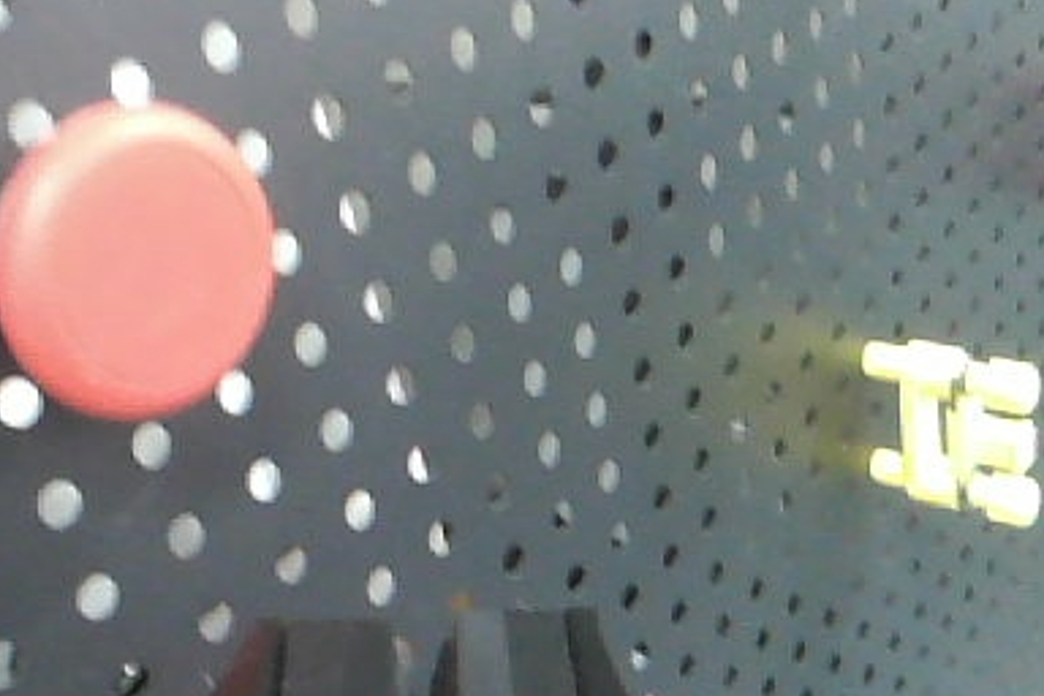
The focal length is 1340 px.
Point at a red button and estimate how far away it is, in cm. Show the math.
Pixel: (131, 262)
Edge pixels: (23, 368), (240, 151)
Size in the image = √((240 − 23)² + (368 − 151)²) = 307 px
True size ≈ 4.0 cm
Distance = focal length × true size ÷ size in the image = 1340 × 4.0 ÷ 307 = 17.5 cm
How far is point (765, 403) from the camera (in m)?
0.323
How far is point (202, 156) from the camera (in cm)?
17.3
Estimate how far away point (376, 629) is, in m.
0.104
